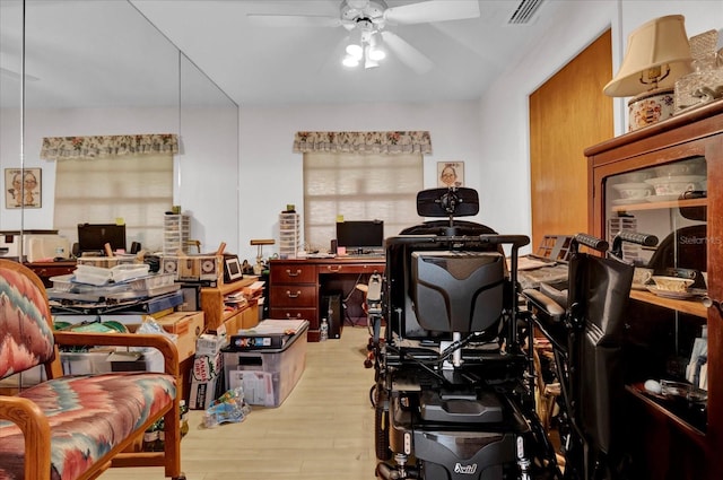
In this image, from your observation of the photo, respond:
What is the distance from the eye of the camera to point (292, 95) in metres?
4.01

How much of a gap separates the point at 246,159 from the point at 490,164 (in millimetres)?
2842

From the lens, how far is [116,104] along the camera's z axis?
9.13ft

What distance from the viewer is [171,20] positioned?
8.58 ft

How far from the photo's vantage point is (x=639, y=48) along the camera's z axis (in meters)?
1.32

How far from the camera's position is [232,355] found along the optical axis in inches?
88.4

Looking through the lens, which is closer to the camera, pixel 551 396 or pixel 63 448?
pixel 63 448

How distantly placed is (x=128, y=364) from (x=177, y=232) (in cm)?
179

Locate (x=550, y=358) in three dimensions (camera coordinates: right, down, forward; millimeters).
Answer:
(929, 583, 1766)

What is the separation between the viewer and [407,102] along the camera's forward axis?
4.28 meters

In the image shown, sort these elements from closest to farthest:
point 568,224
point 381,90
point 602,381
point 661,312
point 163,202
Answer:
point 602,381, point 661,312, point 568,224, point 163,202, point 381,90

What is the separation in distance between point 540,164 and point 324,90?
2.32 metres

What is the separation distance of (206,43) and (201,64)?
45 centimetres

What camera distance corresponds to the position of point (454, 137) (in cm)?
430

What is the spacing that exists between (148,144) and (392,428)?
313 centimetres

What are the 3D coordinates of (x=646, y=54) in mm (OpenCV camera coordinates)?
(1031, -669, 1299)

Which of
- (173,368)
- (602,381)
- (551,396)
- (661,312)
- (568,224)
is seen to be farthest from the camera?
(568,224)

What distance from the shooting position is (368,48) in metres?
2.62

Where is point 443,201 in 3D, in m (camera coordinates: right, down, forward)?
(0.38, -0.18, 1.68)

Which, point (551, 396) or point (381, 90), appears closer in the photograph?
point (551, 396)

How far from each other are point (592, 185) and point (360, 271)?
2.52 metres

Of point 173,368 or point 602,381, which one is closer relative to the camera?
point 602,381

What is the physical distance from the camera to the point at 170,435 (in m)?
1.41
